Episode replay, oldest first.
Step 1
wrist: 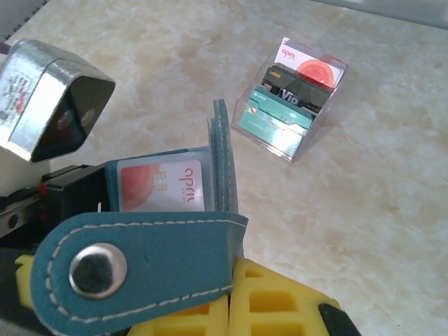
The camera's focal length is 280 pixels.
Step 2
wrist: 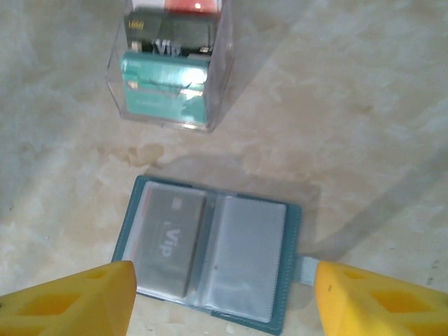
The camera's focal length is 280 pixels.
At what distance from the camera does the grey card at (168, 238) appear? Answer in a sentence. The distance between the lens and the grey card at (168, 238) is 24.1 centimeters.
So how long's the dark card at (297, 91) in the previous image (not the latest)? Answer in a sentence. At its longest, the dark card at (297, 91) in the previous image (not the latest) measures roughly 8.6 centimeters.
